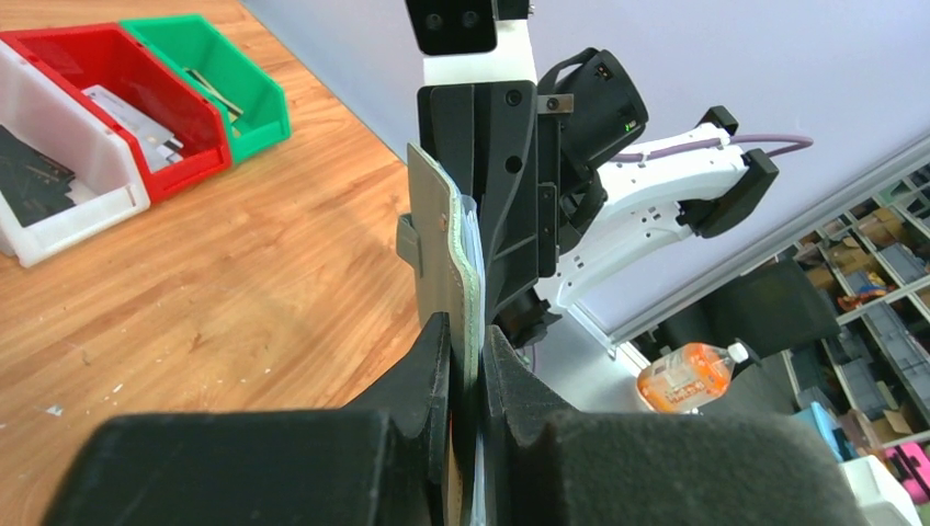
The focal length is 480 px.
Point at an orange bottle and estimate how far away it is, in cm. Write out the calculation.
Position in the image: (685, 378)
Endpoints: (644, 400), (746, 349)
Apparent size = √((746 − 644)² + (400 − 349)²) = 114 px
Real size ≈ 20.4 cm
Distance = focal length × real size / apparent size = 480 × 20.4 / 114 = 85.9 cm
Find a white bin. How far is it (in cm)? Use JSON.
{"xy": [46, 119], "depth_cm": 43.2}
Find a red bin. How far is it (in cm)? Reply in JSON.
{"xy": [86, 55], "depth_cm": 49.5}
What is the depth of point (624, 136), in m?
0.31
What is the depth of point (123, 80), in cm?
53.2
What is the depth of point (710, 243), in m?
0.82
